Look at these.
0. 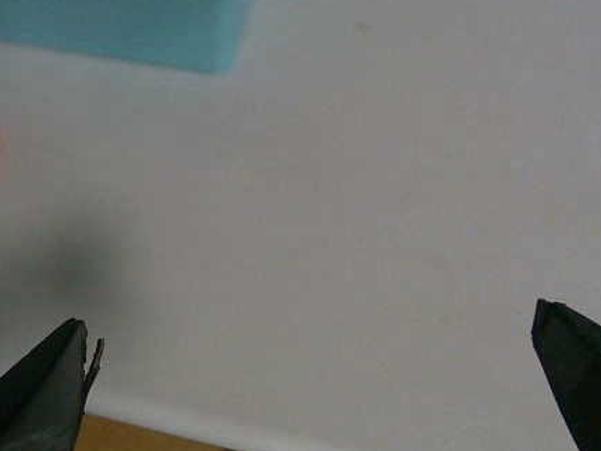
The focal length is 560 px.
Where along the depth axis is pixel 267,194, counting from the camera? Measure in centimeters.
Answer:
34.0
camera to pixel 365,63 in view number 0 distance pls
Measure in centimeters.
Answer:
40.6
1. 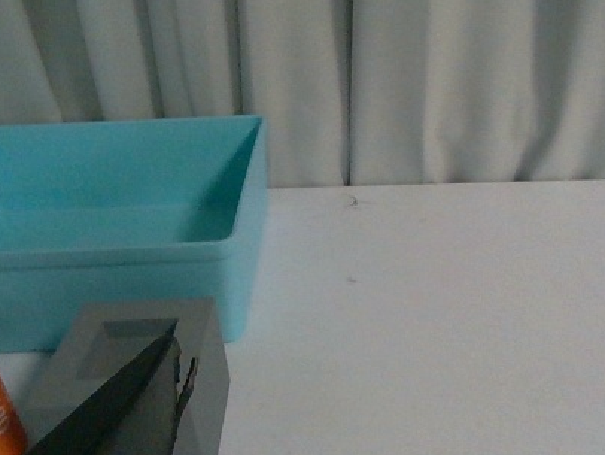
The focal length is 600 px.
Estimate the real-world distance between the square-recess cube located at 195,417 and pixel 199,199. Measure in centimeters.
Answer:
35.0
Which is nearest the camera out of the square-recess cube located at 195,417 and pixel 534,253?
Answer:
square-recess cube located at 195,417
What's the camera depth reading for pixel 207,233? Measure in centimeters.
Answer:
61.8
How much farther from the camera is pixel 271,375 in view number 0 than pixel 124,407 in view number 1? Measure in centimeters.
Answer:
20.3
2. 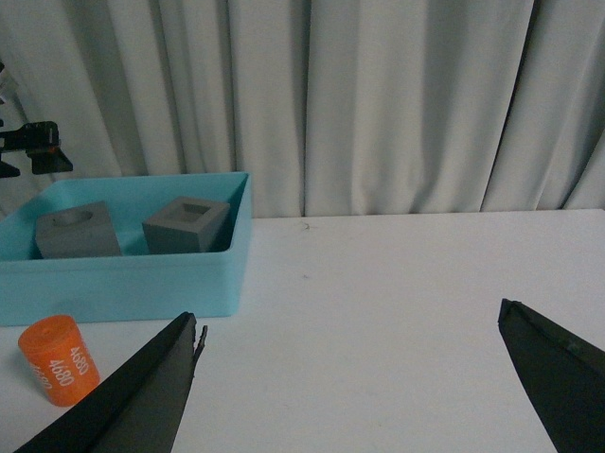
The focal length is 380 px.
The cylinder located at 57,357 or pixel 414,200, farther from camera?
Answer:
pixel 414,200
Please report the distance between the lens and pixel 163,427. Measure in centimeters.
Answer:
8.1
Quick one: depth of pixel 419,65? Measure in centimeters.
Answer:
56.2
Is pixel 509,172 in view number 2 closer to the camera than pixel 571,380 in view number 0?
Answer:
no
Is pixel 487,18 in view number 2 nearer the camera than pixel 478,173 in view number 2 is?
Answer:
yes
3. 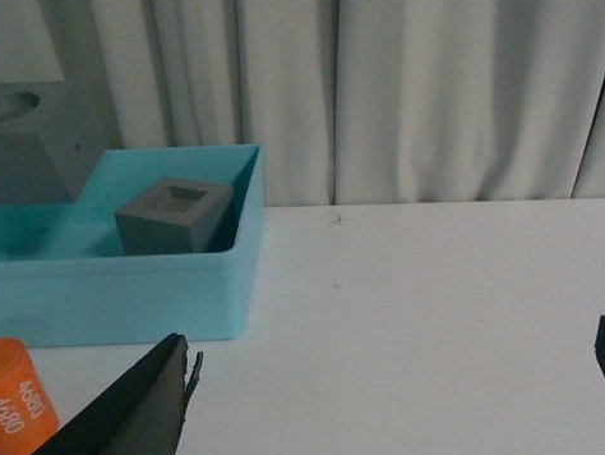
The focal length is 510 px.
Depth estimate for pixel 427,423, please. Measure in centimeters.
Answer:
38.8
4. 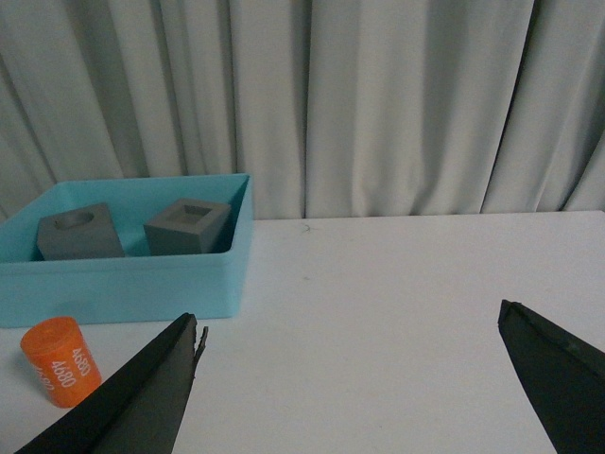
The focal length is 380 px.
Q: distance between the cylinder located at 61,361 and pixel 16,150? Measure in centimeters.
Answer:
45.2
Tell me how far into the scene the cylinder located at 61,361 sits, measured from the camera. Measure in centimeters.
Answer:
34.1
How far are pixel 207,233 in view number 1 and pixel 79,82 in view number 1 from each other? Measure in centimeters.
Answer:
21.5
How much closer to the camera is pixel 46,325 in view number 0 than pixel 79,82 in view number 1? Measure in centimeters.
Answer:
36.1
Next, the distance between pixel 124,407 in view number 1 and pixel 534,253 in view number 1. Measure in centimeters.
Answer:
53.4
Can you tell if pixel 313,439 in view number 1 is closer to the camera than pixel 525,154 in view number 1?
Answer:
yes
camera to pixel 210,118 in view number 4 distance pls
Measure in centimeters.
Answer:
57.7
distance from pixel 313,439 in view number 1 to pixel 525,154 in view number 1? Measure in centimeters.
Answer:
43.0
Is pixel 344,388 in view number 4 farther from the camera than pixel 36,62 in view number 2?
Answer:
no
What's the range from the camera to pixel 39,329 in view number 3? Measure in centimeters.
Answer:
46.9
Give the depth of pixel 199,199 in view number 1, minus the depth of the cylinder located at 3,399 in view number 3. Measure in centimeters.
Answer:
30.9
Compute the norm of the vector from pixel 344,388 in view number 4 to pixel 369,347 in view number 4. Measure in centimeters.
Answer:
6.4
